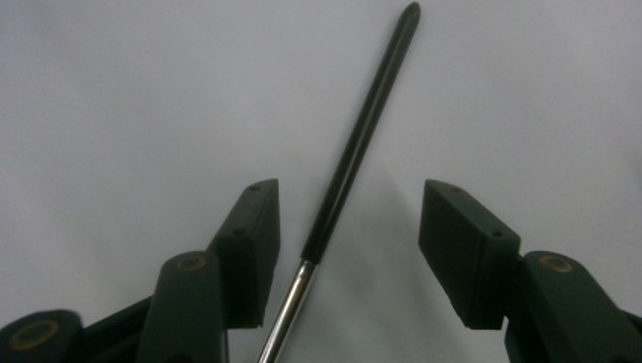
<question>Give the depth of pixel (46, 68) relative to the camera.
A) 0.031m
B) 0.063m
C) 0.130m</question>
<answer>C</answer>
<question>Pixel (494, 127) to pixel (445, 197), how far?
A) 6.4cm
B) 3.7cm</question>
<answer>A</answer>
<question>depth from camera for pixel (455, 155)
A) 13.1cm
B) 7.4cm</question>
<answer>A</answer>
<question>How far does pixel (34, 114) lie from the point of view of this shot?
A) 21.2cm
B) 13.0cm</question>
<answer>B</answer>
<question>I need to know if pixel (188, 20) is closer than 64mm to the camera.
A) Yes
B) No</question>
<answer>B</answer>
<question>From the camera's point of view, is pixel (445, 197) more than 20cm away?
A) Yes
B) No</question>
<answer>B</answer>
